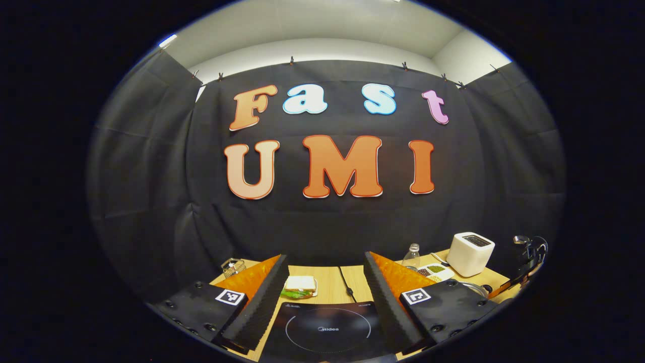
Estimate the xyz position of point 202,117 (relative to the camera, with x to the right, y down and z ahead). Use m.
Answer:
(-0.689, -0.426, 0.663)

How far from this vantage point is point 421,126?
650 millimetres

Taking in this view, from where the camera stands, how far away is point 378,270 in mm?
101

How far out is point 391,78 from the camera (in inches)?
26.64

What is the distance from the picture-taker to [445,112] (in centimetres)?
62.9

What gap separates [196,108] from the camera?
2.108 ft

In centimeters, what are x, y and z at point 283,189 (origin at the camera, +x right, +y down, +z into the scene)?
(-17.1, 3.3, 70.2)

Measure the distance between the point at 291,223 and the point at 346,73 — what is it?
0.936 meters

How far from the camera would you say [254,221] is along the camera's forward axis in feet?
2.372

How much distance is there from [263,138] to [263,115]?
0.146 metres

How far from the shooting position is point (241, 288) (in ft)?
0.236

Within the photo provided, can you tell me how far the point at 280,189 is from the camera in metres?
0.703

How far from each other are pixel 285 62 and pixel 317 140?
0.644 m

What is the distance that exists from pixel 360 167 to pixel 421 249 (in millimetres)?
563

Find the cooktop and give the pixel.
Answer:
(328, 330)

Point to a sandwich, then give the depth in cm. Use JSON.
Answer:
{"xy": [300, 286], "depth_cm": 43.9}
